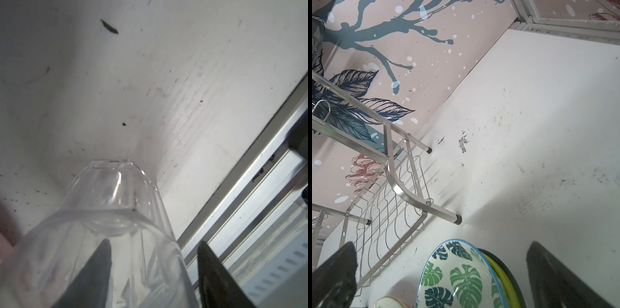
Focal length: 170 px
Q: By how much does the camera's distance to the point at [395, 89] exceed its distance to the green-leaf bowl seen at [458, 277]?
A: 32.2 centimetres
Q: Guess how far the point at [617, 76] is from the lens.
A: 27.3 centimetres
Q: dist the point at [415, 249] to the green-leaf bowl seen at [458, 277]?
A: 17.7 centimetres
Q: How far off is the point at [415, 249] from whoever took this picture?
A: 36.1 centimetres
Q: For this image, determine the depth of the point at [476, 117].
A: 43.2 centimetres
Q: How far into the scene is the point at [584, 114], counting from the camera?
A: 27.7 centimetres
